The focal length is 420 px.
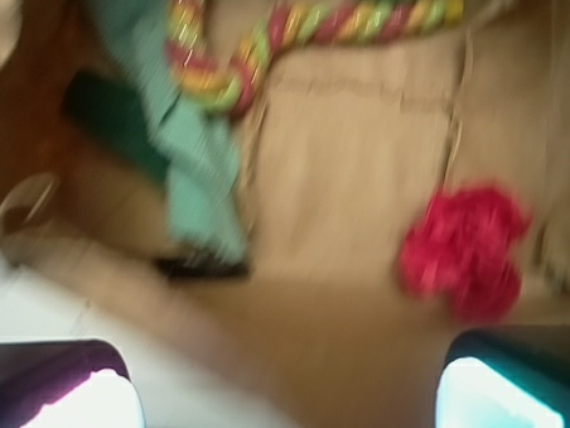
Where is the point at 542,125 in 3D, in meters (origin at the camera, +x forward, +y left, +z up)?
(0.223, -0.140, 0.048)

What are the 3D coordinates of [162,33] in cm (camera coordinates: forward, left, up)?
(19.3, 5.8, 8.5)

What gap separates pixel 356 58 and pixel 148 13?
108 mm

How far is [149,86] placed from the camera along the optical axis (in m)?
0.19

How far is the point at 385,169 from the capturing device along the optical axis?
22.4 centimetres

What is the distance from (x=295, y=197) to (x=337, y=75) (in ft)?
0.23

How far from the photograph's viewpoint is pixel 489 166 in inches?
8.82

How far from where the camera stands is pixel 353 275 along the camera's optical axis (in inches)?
8.73

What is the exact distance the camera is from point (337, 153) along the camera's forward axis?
8.78 inches

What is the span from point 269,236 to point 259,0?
123 millimetres

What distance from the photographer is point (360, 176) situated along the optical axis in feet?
0.73

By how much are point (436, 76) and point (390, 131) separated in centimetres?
3.9

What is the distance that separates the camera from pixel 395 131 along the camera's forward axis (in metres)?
0.22

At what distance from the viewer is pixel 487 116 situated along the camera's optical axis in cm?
22.4

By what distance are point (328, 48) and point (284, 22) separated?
0.090ft

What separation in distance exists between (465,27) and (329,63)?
77 mm

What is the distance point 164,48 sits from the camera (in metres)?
0.19

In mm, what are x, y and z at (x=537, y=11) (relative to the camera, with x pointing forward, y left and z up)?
(221, -139, 111)
